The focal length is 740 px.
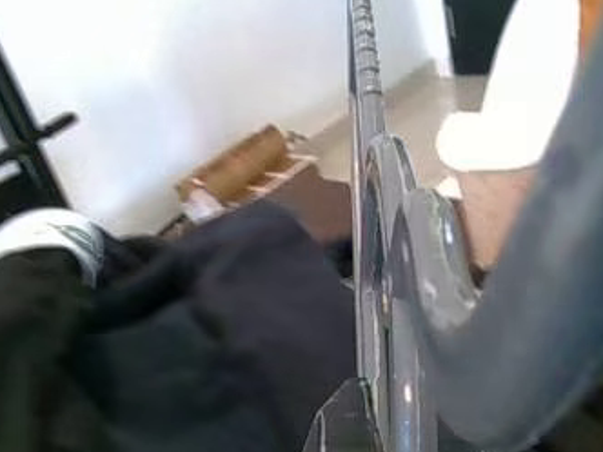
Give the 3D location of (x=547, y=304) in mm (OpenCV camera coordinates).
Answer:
(16, 5, 46)

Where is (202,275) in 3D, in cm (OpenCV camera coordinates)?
(-4.1, 2.0, 29.9)

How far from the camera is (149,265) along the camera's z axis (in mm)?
305

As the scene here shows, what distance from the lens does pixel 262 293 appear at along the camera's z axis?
0.936 ft

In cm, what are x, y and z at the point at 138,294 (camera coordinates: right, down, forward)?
(-6.3, 2.7, 28.2)

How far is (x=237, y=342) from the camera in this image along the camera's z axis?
0.25 m

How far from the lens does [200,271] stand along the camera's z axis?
30.3 centimetres

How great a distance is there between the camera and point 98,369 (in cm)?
23.4

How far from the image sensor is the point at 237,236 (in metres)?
0.33

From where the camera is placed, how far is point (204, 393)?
230 mm

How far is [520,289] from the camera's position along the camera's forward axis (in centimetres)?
4.8

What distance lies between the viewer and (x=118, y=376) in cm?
23.3

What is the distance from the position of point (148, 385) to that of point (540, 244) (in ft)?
0.66
